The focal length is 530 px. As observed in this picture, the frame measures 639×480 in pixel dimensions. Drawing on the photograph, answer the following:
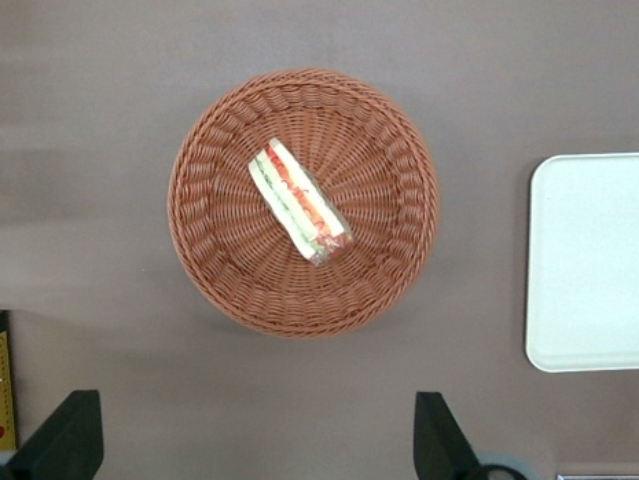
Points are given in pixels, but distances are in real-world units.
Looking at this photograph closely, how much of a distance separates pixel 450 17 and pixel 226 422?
1.833ft

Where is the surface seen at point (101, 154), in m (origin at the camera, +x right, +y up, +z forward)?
(-0.258, 0.100, 0.617)

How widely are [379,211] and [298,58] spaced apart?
198mm

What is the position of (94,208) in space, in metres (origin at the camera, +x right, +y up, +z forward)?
(-0.270, 0.038, 0.627)

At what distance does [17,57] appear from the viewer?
594 mm

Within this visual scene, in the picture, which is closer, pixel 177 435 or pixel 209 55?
pixel 209 55

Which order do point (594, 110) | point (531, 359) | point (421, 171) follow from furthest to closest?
point (531, 359) → point (594, 110) → point (421, 171)

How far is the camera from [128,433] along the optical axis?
0.68 m

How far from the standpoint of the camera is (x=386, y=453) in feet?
2.27

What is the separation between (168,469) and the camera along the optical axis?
68.9cm

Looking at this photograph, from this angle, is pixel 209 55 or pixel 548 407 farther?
pixel 548 407

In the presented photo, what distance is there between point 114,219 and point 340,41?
0.34 metres

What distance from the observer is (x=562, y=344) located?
0.67 meters

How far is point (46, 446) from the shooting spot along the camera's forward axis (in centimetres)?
11.6

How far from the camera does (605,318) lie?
2.181ft

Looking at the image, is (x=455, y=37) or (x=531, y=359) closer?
(x=455, y=37)

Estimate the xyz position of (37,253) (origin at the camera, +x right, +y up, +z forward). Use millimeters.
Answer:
(-343, -17, 635)

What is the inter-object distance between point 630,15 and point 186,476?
772mm

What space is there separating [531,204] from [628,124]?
14.4cm

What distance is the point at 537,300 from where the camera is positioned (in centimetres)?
65.8

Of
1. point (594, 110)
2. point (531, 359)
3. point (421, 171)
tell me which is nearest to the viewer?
point (421, 171)

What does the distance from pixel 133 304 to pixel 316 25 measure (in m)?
0.40

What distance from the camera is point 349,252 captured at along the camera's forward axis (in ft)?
2.07
